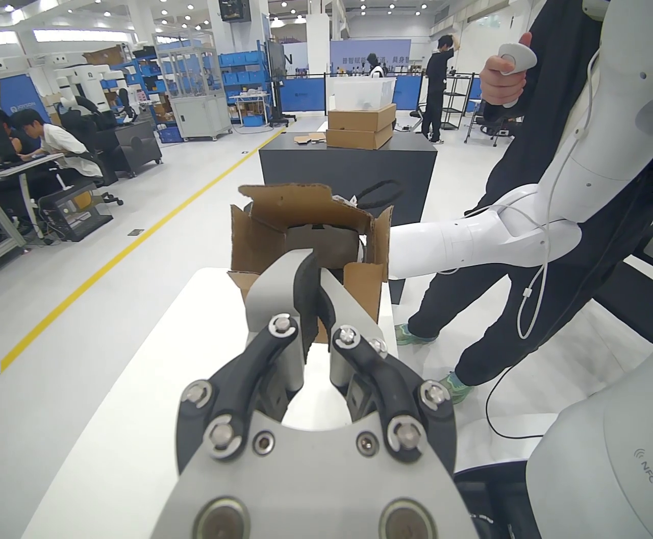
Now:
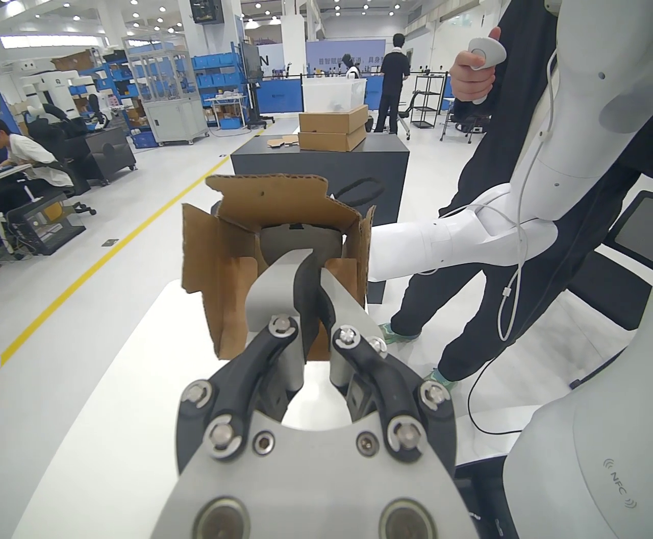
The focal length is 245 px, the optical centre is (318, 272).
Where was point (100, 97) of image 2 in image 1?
[129, 91]
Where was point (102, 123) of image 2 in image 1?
[131, 117]
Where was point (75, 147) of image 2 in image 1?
[105, 139]
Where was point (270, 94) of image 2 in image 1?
[293, 92]
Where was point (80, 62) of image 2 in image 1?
[110, 56]
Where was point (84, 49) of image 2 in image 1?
[115, 45]
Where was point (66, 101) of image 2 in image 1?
[97, 95]
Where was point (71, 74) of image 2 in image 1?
[102, 68]
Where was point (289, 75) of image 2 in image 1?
[312, 74]
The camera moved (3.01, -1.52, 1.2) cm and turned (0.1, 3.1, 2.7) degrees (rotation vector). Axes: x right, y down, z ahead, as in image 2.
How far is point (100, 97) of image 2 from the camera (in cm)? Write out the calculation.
Match in image 1: (129, 91)
Lens distortion: too large to triangulate
Estimated depth ≈ 348.5 cm
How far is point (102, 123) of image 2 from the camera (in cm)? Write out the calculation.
Match in image 1: (131, 117)
Lens distortion: too large to triangulate
Estimated depth ≈ 338.6 cm
